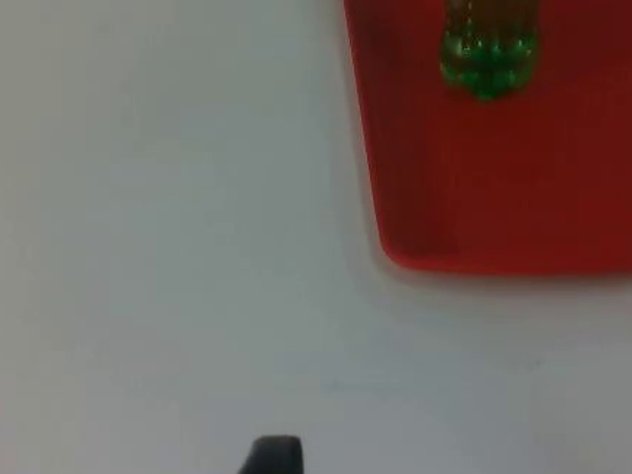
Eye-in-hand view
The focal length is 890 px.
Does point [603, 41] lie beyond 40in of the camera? No
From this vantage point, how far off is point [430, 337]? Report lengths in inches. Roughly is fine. Looks like 18in.
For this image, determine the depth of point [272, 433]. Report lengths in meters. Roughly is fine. Around 0.44m.
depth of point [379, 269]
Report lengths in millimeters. 500mm or so.
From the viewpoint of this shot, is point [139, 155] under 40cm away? No
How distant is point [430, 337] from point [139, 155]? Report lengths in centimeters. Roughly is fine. Estimated: 23cm.
